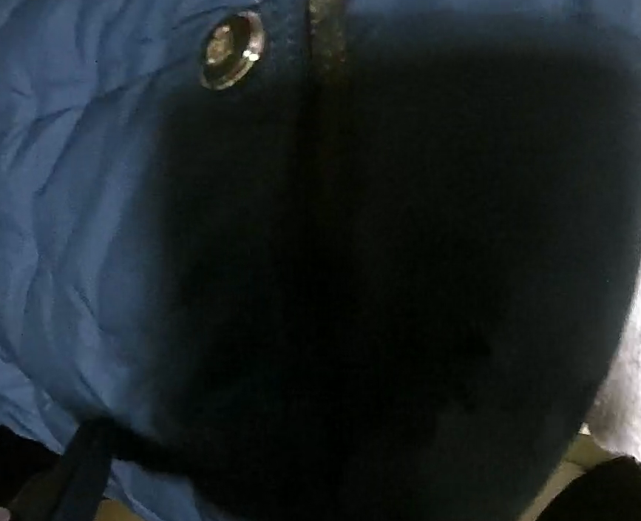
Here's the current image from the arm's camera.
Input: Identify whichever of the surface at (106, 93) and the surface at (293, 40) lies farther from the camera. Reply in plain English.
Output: The more distant is the surface at (106, 93).
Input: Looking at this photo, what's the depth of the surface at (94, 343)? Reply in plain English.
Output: Somewhere near 95mm.
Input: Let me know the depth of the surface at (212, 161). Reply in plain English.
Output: Estimated at 76mm.
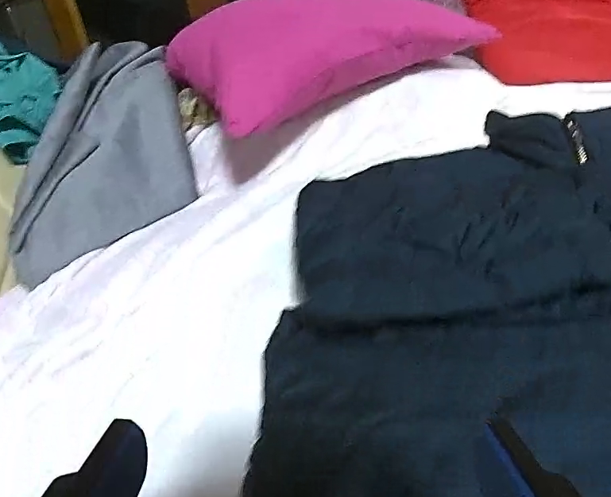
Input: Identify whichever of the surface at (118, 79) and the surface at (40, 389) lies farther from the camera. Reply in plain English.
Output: The more distant is the surface at (118, 79).
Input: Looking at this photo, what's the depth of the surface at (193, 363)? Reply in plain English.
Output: Somewhere near 330mm.
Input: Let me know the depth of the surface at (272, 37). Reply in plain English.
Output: Estimated at 560mm.
